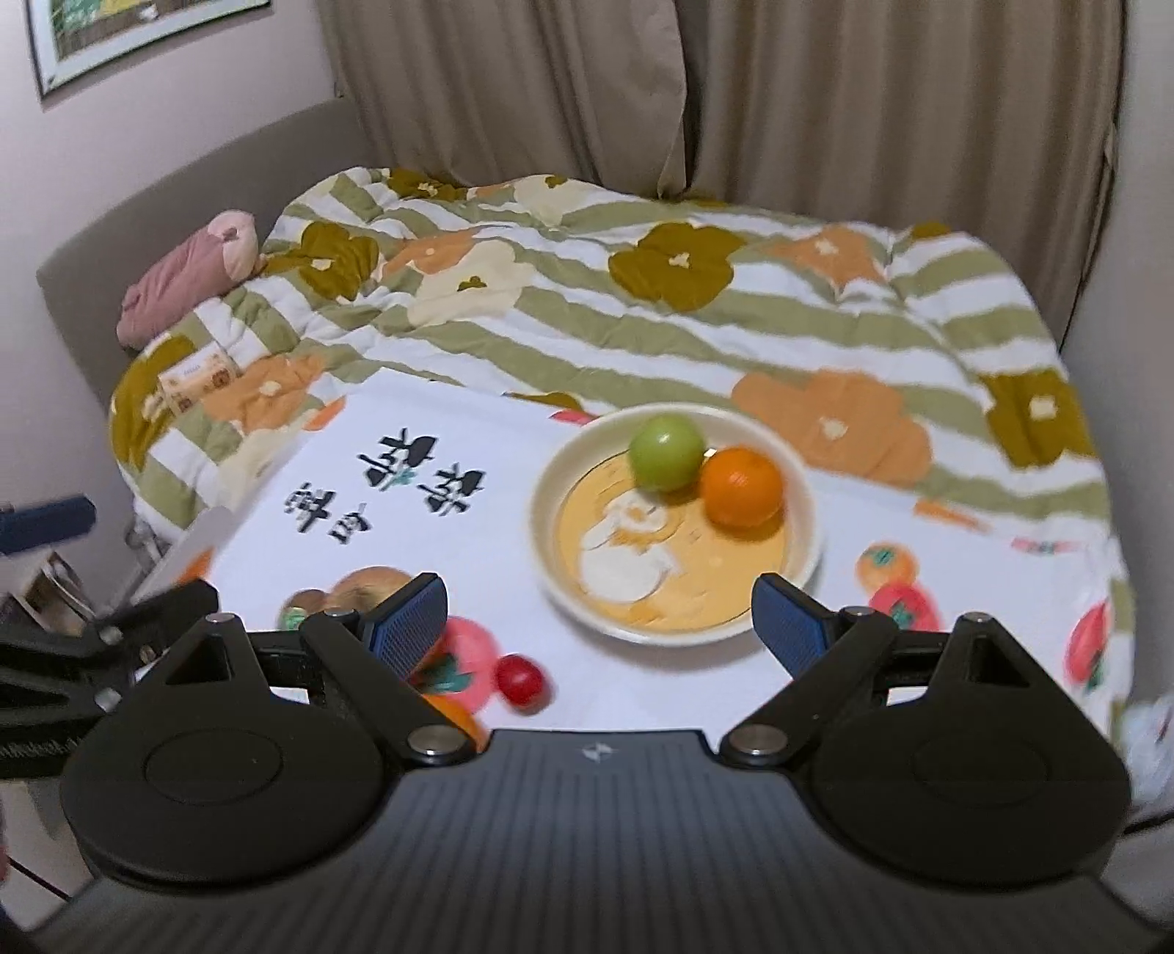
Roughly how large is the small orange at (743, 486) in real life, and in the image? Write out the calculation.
Physical span ≈ 5.6 cm
Edge pixels: (702, 499), (782, 475)
Span in pixels = sqrt((782 - 702)^2 + (499 - 475)^2) = 84 px
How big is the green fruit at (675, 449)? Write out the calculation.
Physical span ≈ 5.5 cm
Edge pixels: (630, 465), (703, 440)
Span in pixels = sqrt((703 - 630)^2 + (465 - 440)^2) = 77 px
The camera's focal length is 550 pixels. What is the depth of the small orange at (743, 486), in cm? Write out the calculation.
Depth = focal length * physical span / span in pixels = 550 * 5.6 / 84 = 36.7 cm
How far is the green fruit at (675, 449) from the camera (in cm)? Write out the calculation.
Depth = focal length * physical span / span in pixels = 550 * 5.5 / 77 = 39.3 cm
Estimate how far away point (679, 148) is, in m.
1.083
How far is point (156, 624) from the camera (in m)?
0.115
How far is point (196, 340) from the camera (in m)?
0.885
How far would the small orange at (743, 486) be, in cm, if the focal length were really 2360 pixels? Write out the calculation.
Depth = focal length * physical span / span in pixels = 2360 * 5.6 / 84 = 157.3 cm
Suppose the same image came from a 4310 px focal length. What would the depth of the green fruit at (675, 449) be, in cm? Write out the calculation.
Depth = focal length * physical span / span in pixels = 4310 * 5.5 / 77 = 307.9 cm
